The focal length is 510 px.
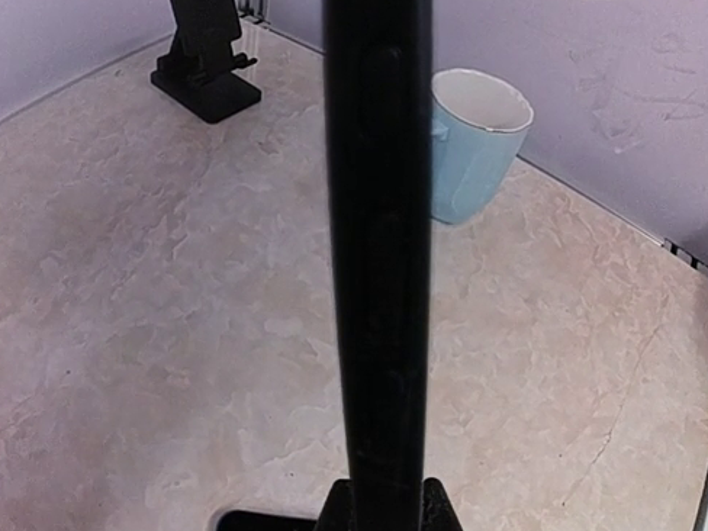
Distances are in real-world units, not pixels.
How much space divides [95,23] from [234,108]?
21.5cm

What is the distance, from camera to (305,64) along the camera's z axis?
0.563 meters

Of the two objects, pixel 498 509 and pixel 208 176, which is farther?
pixel 208 176

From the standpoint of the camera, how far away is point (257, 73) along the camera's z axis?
21.03 inches

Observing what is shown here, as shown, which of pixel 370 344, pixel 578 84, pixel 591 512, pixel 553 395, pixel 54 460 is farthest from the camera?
pixel 578 84

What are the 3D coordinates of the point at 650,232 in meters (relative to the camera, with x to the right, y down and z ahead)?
(0.355, -0.037, 0.543)

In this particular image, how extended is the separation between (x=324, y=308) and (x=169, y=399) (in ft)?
0.408

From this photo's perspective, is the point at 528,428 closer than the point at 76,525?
No

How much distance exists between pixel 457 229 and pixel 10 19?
48.5 cm

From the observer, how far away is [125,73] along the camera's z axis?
50.4cm

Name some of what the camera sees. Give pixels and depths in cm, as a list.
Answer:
- small desk stand (209,35): 43.8 cm

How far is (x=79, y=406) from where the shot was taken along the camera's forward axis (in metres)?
0.282

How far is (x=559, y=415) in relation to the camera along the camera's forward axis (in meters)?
0.330

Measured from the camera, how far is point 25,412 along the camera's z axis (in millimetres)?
270

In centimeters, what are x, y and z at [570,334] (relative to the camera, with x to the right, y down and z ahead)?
(17.0, 5.5, 37.7)

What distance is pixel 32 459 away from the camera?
25.4 cm

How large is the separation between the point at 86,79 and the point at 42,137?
104mm

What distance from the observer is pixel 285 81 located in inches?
20.91
